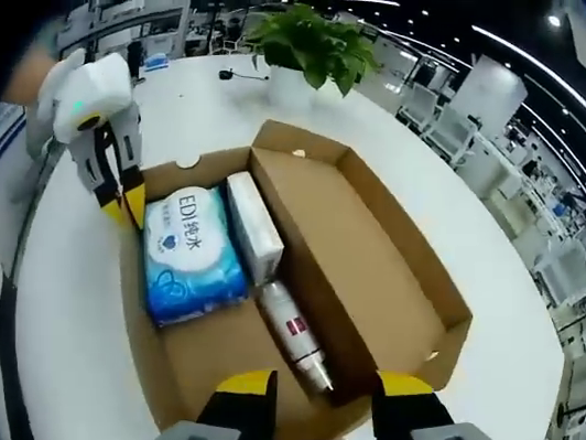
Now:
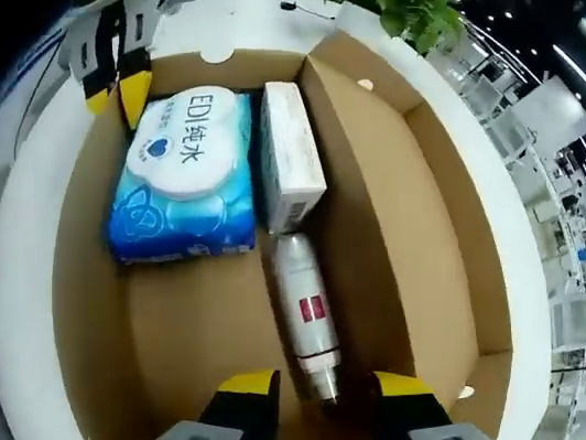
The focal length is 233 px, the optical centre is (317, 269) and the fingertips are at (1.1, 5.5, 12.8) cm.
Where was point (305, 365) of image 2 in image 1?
[301, 365]
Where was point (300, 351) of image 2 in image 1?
[294, 356]
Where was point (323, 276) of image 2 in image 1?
[297, 304]
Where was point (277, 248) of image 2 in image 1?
[263, 293]
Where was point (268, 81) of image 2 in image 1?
[228, 174]
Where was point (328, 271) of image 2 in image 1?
[300, 300]
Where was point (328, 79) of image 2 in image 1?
[269, 165]
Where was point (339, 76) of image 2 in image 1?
[277, 155]
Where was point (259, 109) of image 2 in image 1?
[227, 196]
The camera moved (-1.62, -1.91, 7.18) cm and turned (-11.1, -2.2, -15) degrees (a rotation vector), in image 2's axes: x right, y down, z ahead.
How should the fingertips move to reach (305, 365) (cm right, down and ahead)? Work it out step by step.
In image 1: (301, 365)
Lens distortion: small
Corrected for the turn = (301, 365) rotated by (11.1, 2.2, 15) degrees = (293, 310)
Shift in y = 310 - 365 = -55 px
Pixels from centre = 310 - 269 = 41 px
Depth = (focal length × move down - pixels from centre × move ahead) / shift = (233 × (-1.91) - 41 × 7.18) / (-55) = (-445.03 - 294.38) / (-55) = -739.41 / (-55) = 13.4 cm
Right of the camera ≈ -0.7 cm
Down from the camera ≈ 5.9 cm
From the fingertips = (right, down, depth) - fingertips = (-0.7, 5.9, 13.4) - (1.1, 5.5, 12.8) = (-1.8, 0.4, 0.6) cm
Between the fingers? maybe
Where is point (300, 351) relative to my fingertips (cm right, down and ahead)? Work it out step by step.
In image 1: (294, 356)
Lens distortion: small
Corrected for the turn = (294, 356) rotated by (11.1, 2.2, 15) degrees = (289, 301)
Shift in y = 301 - 351 = -50 px
Pixels from centre = 301 - 269 = 32 px
Depth = (focal length × move down - pixels from centre × move ahead) / shift = (233 × (-1.91) - 32 × 7.18) / (-50) = (-445.03 - 229.76) / (-50) = -674.79 / (-50) = 13.5 cm
Right of the camera ≈ -1.1 cm
Down from the camera ≈ 5.0 cm
From the fingertips = (right, down, depth) - fingertips = (-1.1, 5.0, 13.5) - (1.1, 5.5, 12.8) = (-2.2, -0.5, 0.7) cm
Between the fingers? maybe
